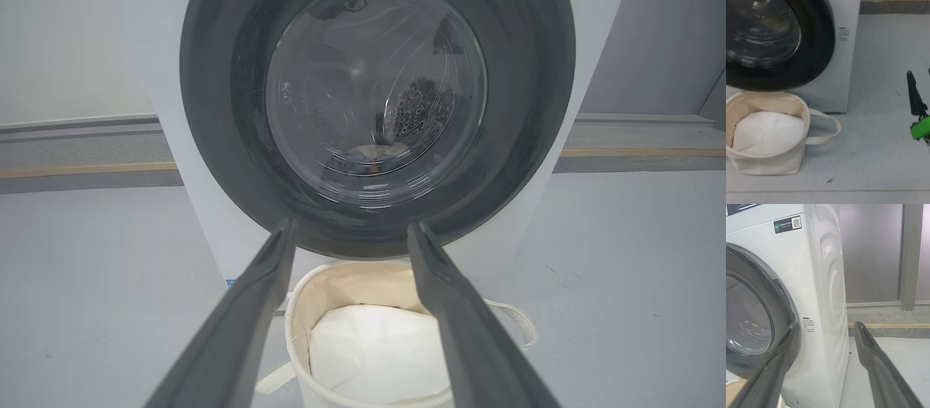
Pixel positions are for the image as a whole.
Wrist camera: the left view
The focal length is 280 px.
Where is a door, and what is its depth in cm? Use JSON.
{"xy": [352, 224], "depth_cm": 44.8}
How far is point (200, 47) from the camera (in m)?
0.29
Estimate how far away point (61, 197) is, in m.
1.07
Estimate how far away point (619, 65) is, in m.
1.27
